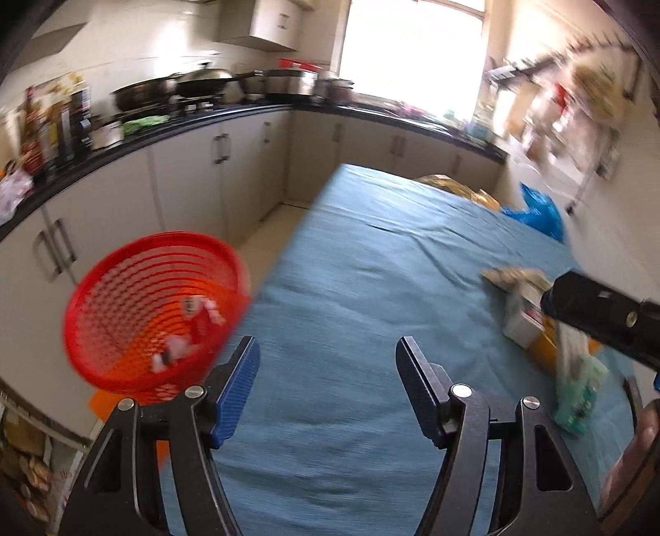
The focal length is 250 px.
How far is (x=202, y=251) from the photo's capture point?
0.881 ft

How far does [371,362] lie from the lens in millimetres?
187

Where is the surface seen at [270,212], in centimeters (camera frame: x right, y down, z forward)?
(-41.5, -43.9, 174.2)

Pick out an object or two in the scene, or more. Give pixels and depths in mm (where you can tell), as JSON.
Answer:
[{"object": "blue bag", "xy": [536, 215], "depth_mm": 700}, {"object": "red mesh basket", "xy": [103, 297]}, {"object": "blue tablecloth", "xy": [371, 268], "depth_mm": 276}]

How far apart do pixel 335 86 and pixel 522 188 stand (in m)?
1.463

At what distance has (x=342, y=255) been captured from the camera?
28.5 centimetres

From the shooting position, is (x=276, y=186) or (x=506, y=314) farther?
(x=276, y=186)

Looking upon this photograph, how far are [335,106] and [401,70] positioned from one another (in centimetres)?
79.1

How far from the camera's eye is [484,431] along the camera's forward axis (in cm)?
4.9

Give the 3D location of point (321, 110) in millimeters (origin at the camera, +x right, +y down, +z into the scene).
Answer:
(-45, -1055, 1394)

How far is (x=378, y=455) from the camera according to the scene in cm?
13.1

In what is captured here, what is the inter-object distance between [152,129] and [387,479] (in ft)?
3.174

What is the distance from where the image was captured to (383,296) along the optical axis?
0.244 m

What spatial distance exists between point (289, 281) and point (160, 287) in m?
0.197

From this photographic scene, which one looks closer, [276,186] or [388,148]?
[388,148]

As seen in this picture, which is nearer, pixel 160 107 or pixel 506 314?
pixel 506 314

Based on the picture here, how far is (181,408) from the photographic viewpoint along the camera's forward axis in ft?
0.203

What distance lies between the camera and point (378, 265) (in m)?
0.282
